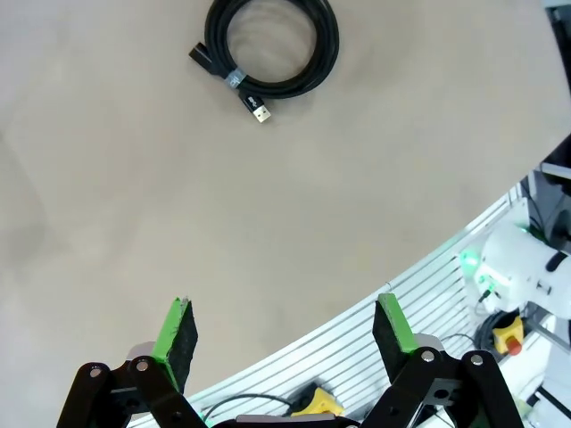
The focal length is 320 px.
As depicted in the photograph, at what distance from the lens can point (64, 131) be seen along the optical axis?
0.248 meters

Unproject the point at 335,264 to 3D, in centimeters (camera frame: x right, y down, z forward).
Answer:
(5.6, 4.9, 35.1)

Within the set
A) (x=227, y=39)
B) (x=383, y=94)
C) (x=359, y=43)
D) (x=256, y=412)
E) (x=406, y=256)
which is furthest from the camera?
(x=256, y=412)

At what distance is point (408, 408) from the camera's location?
0.072 metres

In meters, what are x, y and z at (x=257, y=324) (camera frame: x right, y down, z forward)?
(-0.030, 0.116, 0.348)

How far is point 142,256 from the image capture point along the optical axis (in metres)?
0.298

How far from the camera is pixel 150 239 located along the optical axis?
0.295 meters

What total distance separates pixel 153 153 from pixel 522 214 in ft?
2.416

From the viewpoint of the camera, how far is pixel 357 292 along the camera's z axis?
36.9 centimetres

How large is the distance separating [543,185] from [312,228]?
6.783 feet

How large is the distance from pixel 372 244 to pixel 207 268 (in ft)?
0.599

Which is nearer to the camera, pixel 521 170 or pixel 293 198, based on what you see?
pixel 293 198

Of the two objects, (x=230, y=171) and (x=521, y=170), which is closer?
(x=230, y=171)

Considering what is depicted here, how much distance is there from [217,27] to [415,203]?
0.282 m

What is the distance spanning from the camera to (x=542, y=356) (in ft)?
2.571

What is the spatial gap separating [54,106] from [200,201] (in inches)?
6.90

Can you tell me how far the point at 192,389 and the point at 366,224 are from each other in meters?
0.290

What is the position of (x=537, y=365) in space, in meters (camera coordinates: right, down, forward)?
(0.878, 0.504, 0.787)

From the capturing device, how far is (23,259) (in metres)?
0.264

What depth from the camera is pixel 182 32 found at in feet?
0.828

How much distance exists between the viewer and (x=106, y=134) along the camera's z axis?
0.853 ft

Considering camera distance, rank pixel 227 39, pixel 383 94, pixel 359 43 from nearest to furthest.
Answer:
pixel 227 39 → pixel 359 43 → pixel 383 94

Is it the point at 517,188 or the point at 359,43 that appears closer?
the point at 359,43
